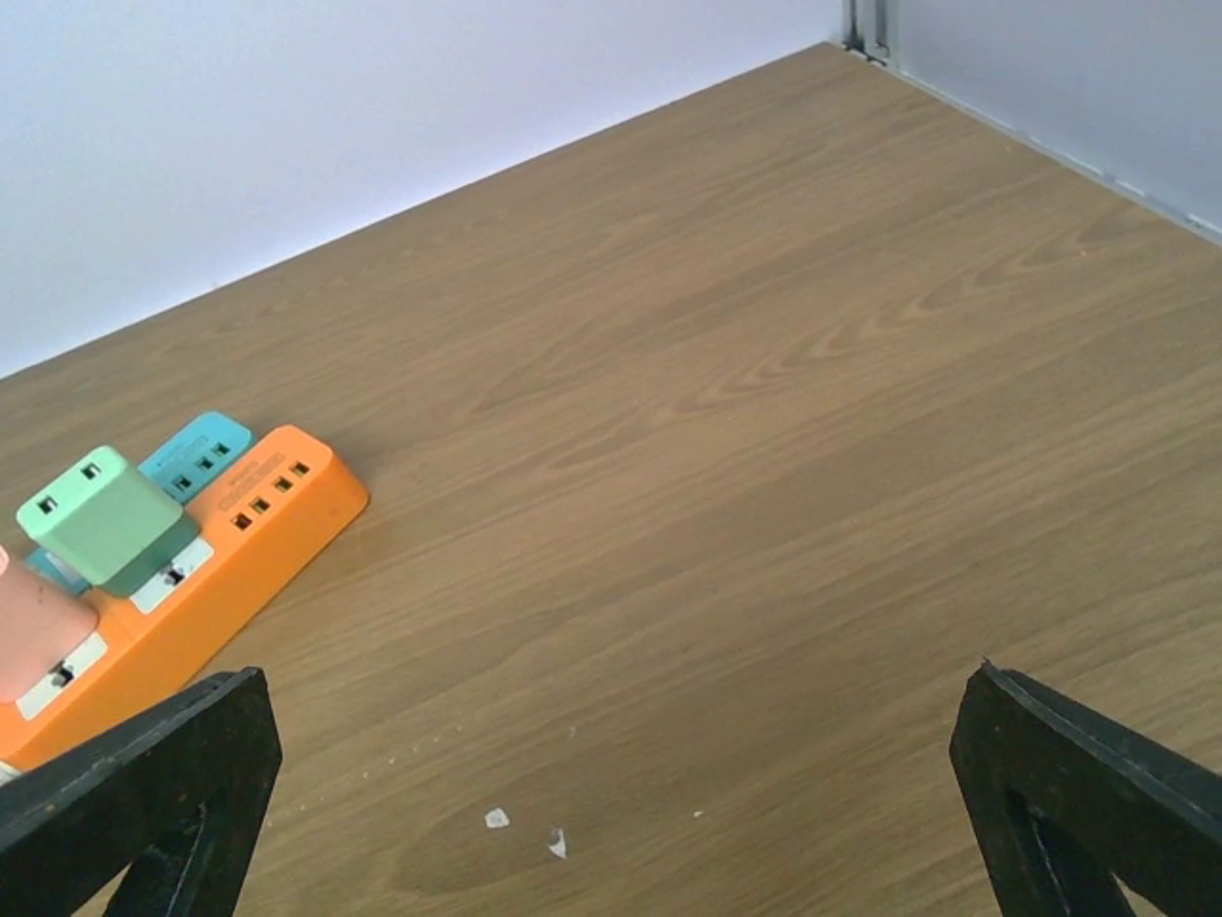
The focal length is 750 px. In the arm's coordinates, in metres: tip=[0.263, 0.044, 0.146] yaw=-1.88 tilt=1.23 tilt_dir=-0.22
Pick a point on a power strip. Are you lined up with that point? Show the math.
Power strip: pixel (201, 554)
Spot straight below the gripper: below the image
Offset right in the image ≈ -0.198 m
Offset up in the image ≈ 0.137 m
Image right, in the arm's axes = (cos(yaw), sin(yaw)) = (cos(-1.88), sin(-1.88)) = (-0.304, -0.953)
Image up, in the arm's axes = (-sin(yaw), cos(yaw)) = (0.953, -0.304)
Move = offset right × image right + offset up × image up = -0.198 × (-0.304, -0.953) + 0.137 × (0.953, -0.304) = (0.191, 0.147) m
Target = tip + move = (0.263, 0.044) + (0.191, 0.147) = (0.454, 0.191) m
Distance to move = √(0.191² + 0.147²) = 0.241 m
Lined up (within 0.02 m)? 0.241 ≥ 0.02, so no
